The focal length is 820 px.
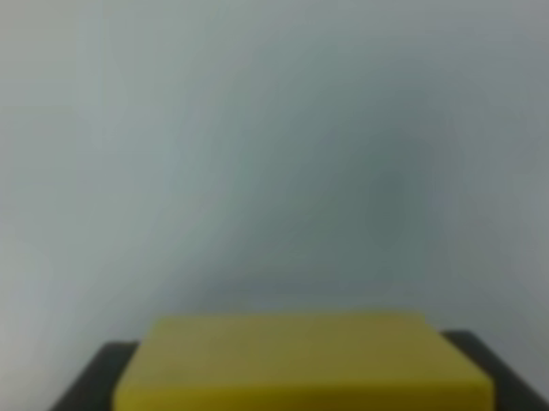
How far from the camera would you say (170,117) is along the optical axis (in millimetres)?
173

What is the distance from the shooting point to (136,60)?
0.173 meters

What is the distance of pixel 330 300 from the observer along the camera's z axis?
17.7 centimetres

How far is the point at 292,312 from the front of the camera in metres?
0.176

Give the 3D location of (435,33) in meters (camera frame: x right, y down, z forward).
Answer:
(0.036, -0.038, 0.183)

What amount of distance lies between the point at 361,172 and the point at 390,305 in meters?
0.029

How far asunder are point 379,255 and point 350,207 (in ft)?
0.039

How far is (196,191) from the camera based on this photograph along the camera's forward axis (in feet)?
0.569

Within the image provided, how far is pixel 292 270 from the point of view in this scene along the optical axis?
176 mm

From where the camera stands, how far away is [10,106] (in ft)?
0.552

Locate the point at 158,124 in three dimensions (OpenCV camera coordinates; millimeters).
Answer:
(-25, -17, 173)

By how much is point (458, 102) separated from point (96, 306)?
9.0cm

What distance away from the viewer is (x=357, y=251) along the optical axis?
7.04 inches

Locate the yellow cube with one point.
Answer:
(305,403)

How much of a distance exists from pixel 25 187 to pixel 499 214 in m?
0.102
